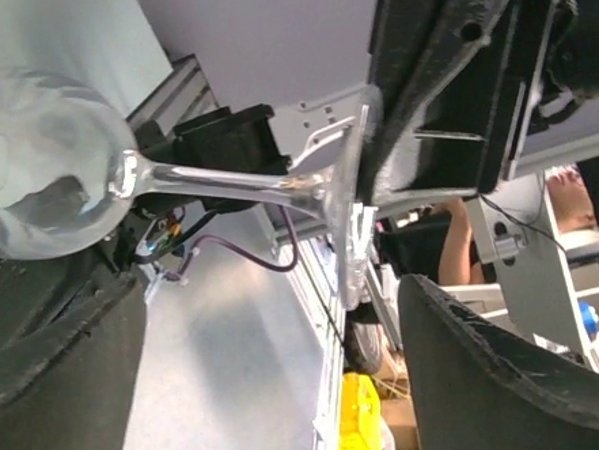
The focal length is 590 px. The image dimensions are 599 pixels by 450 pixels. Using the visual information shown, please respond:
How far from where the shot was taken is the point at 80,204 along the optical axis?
0.184 meters

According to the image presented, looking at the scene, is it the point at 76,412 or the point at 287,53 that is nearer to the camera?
the point at 76,412

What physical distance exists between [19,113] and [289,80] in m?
0.656

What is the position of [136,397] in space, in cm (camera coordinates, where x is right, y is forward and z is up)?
(-13.6, 48.1, -14.3)

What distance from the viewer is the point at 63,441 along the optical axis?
89mm

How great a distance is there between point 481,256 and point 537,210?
12.7cm

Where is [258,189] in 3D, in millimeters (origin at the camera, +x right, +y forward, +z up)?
(-13, 187, 11)

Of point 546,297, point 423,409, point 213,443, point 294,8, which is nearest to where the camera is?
point 423,409

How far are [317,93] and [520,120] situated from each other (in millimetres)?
590

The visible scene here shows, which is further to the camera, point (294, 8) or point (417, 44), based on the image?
point (294, 8)

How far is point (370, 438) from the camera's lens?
11.068 ft

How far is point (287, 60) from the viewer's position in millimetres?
795

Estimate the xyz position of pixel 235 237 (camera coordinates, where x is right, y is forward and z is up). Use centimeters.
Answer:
(-8.6, 77.2, -1.6)

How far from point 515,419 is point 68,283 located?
41.4 centimetres

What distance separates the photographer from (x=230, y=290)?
0.711 meters

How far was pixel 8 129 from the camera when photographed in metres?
0.176

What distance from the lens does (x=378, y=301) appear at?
145.0cm

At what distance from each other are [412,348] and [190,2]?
28.63 inches

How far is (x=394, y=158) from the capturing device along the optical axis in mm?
200

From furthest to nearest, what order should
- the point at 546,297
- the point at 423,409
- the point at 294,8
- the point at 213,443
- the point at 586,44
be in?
the point at 546,297 > the point at 294,8 > the point at 213,443 > the point at 586,44 > the point at 423,409

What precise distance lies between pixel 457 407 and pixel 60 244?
0.137 metres

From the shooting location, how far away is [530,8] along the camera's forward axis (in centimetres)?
23.4

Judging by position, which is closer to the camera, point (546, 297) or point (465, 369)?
point (465, 369)
